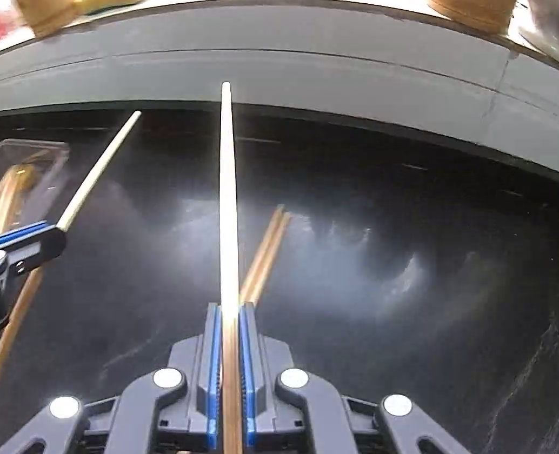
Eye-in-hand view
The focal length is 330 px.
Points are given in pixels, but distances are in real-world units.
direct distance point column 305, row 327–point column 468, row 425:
18 centimetres.
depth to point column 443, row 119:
32 centimetres.
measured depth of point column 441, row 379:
24 centimetres.
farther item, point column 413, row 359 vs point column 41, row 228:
Point column 413, row 359.
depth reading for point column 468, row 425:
21 centimetres.
